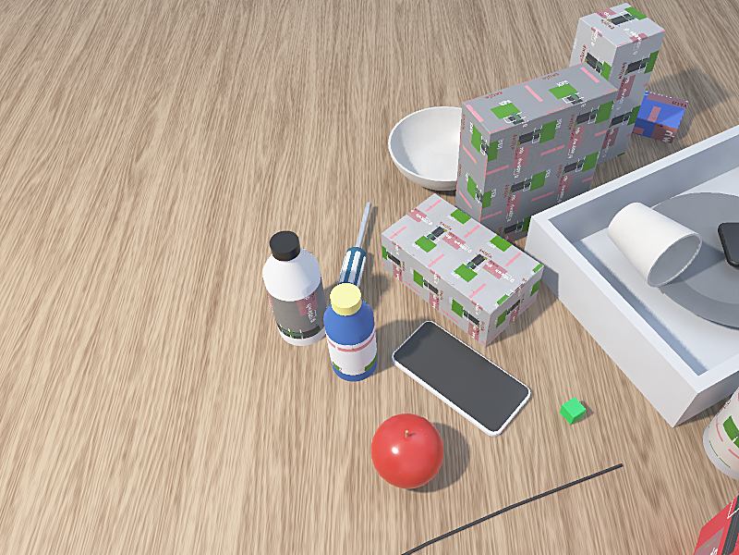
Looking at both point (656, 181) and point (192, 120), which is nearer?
point (656, 181)

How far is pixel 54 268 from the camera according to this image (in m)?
0.84

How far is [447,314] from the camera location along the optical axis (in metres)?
0.75

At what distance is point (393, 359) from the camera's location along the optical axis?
28.29 inches

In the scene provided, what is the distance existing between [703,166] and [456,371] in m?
0.43

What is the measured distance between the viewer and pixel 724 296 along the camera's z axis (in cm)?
74.7

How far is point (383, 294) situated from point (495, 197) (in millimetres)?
175

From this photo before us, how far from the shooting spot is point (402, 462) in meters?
0.59

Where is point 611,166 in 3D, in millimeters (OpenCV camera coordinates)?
(337, -155, 900)

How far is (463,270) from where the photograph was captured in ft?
2.35

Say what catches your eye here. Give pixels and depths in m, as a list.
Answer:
- block (573, 411): 0.659 m
- bottle (350, 334): 0.642 m

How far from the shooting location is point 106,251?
2.798ft

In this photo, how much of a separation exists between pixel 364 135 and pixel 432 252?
30.9 centimetres

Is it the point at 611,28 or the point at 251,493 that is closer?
the point at 251,493

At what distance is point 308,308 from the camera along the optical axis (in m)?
0.69

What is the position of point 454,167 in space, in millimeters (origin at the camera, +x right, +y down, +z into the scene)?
(119, -154, 909)

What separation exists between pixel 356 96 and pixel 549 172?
39.8cm

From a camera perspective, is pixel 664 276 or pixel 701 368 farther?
pixel 664 276
